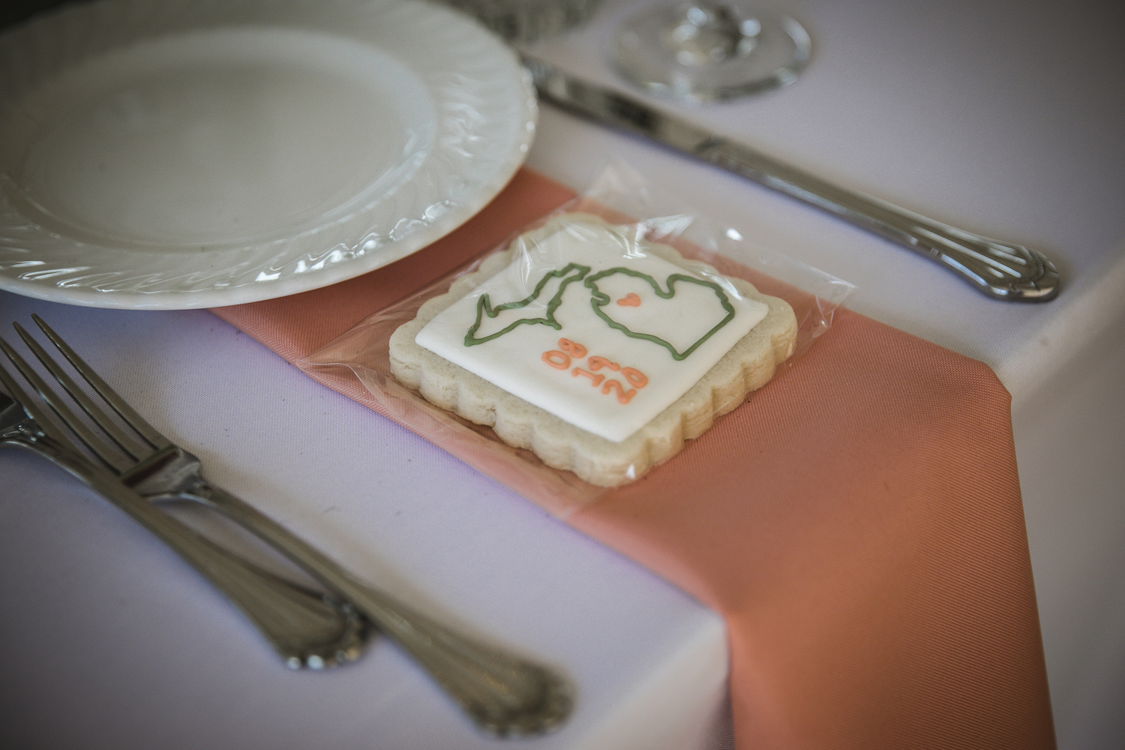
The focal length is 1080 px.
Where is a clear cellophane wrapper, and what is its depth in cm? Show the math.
Pixel: (645, 233)
Opposite edges: (370, 403), (847, 283)
Size in pixels = sqrt((847 - 370)^2 + (403 - 283)^2) = 492 px
Physical size: about 12.6 cm
Distance from the camera = focal length * physical size / size in pixels = 1080 * 12.6 / 492 = 27.7 cm
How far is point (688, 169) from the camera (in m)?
0.331
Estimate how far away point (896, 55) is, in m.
0.374
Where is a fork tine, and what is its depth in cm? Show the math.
Pixel: (81, 396)
Opposite edges: (11, 324), (139, 457)
Size in pixels = sqrt((139 - 11)^2 + (457 - 324)^2) = 185 px
Physical size: about 4.3 cm
Distance from the camera = focal length * physical size / size in pixels = 1080 * 4.3 / 185 = 25.1 cm
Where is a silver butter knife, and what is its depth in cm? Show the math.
Pixel: (792, 180)
Opposite edges: (526, 67), (1057, 292)
Size in pixels = sqrt((1057 - 526)^2 + (292 - 67)^2) = 577 px
Physical size: about 16.6 cm
Distance from the camera = focal length * physical size / size in pixels = 1080 * 16.6 / 577 = 31.1 cm
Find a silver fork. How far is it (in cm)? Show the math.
Pixel: (424, 639)
Opposite edges: (15, 324), (555, 724)
Size in pixels = sqrt((555 - 15)^2 + (724 - 324)^2) = 672 px
Physical size: about 13.2 cm
Distance from the camera = focal length * physical size / size in pixels = 1080 * 13.2 / 672 = 21.2 cm
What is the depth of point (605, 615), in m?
0.217
